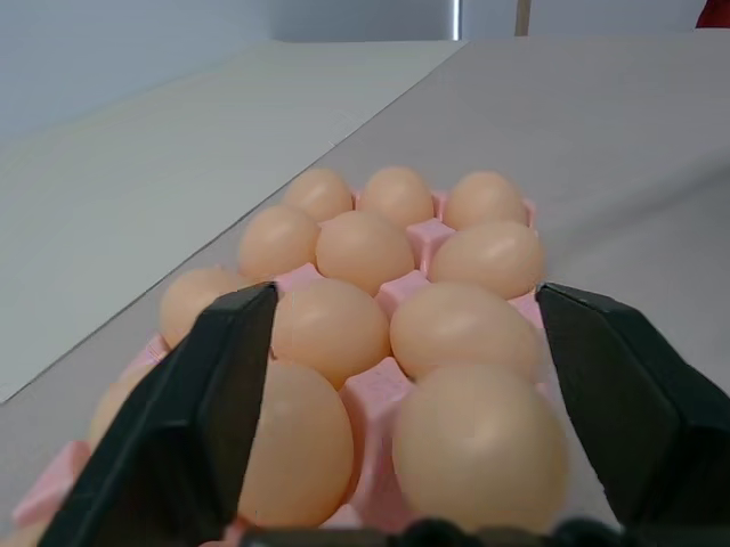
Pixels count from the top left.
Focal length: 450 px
am i right that the surface at (x=418, y=348) is further from camera than the surface at (x=477, y=521)
yes
Let me know the depth of the surface at (x=468, y=455).
approximately 9.8 centimetres
For this image, determine the depth of the surface at (x=488, y=407).
approximately 10.5 centimetres
